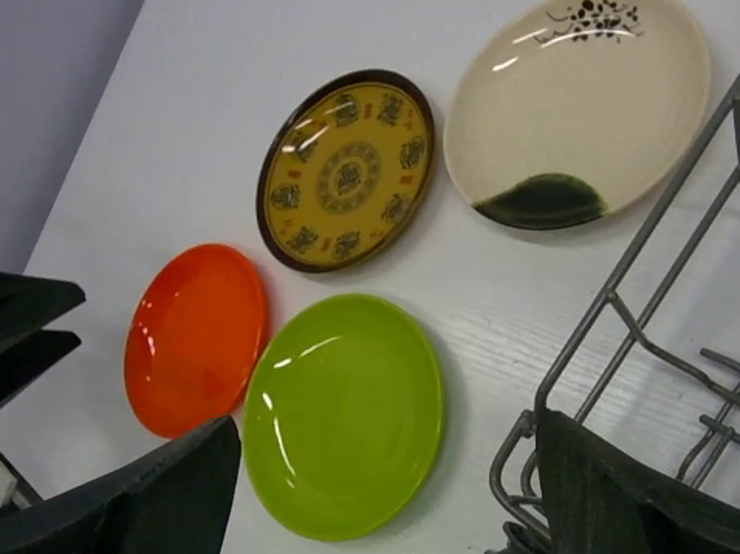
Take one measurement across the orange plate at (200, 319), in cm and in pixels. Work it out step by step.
True size ≈ 14.9 cm
Edges: (156, 432), (233, 249)
Size in pixels = √((233 - 156)² + (432 - 249)²) = 199 px
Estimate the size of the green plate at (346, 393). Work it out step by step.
True size ≈ 14.7 cm
Edges: (343, 296), (343, 539)
Size in pixels = 539 - 296 = 243 px
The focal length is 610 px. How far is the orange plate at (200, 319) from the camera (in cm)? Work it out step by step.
Distance = focal length · true size / size in pixels = 610 · 14.9 / 199 = 45.7 cm
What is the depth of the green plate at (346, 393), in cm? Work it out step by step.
Distance = focal length · true size / size in pixels = 610 · 14.7 / 243 = 36.9 cm
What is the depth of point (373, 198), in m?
0.410
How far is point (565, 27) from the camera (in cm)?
35.8
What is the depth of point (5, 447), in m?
0.586
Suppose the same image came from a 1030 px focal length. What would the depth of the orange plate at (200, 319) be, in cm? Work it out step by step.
Distance = focal length · true size / size in pixels = 1030 · 14.9 / 199 = 77.1 cm
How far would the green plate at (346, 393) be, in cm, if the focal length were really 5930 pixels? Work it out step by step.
Distance = focal length · true size / size in pixels = 5930 · 14.7 / 243 = 358.7 cm
